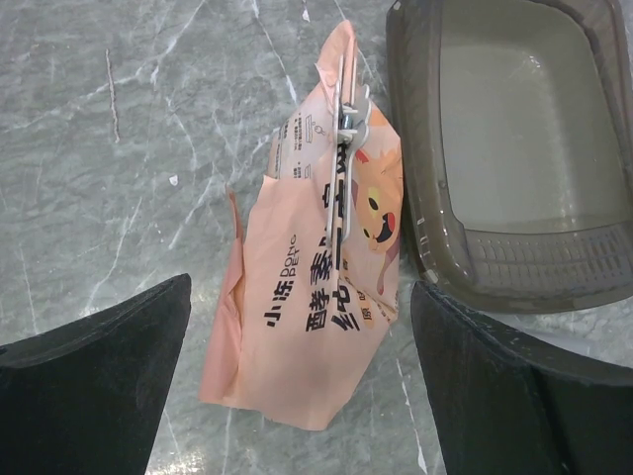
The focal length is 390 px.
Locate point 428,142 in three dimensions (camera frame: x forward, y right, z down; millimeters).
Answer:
(349, 102, -88)

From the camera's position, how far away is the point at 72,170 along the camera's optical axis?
0.363 meters

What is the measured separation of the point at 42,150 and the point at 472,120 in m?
0.463

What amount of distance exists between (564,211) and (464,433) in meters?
0.463

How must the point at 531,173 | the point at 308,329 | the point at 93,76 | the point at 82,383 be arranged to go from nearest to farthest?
the point at 82,383 < the point at 308,329 < the point at 93,76 < the point at 531,173

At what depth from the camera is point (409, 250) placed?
370 millimetres

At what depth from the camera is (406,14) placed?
37.9cm

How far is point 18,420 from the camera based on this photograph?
64 mm

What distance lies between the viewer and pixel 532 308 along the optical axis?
345 millimetres

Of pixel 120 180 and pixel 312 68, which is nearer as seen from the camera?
pixel 120 180

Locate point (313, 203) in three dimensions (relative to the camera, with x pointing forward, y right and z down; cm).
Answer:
(27.0, -0.2, -2.5)

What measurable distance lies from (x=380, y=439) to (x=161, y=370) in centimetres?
30.5

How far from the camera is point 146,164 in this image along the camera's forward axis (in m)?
0.378

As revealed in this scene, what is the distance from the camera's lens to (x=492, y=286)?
0.332m

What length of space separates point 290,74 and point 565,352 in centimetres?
41.6

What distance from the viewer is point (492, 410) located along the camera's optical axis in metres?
0.080

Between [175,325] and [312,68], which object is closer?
[175,325]
